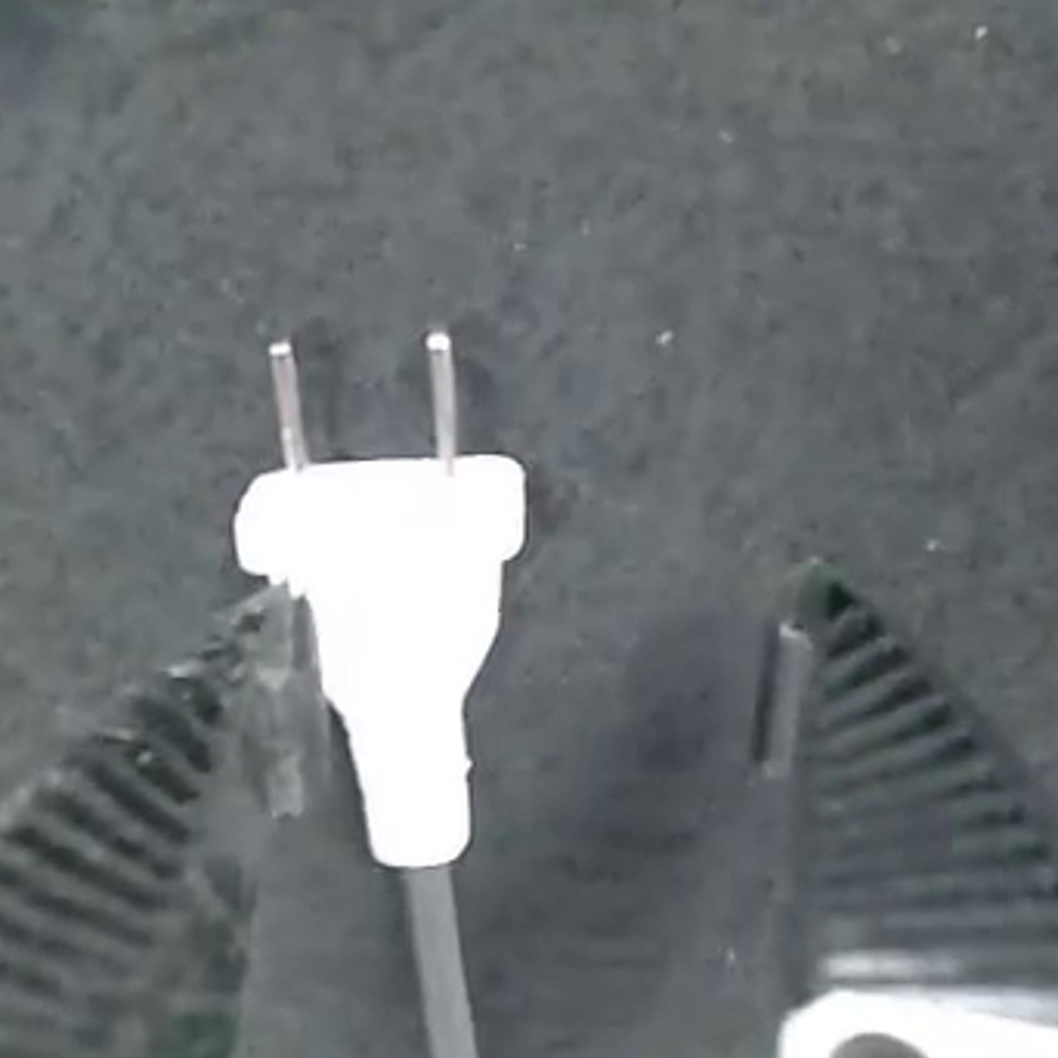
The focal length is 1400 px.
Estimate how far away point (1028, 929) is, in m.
0.09
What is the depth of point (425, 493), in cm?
12.2
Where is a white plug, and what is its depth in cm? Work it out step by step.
Location: (391, 549)
Edges: (246, 568), (499, 613)
Apparent span = sqrt((499 - 246)**2 + (613 - 568)**2) = 257 px
True span ~ 2.3 cm
Depth = focal length * true span / apparent span = 1400 * 2.3 / 257 = 12.5 cm
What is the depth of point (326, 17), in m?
0.11
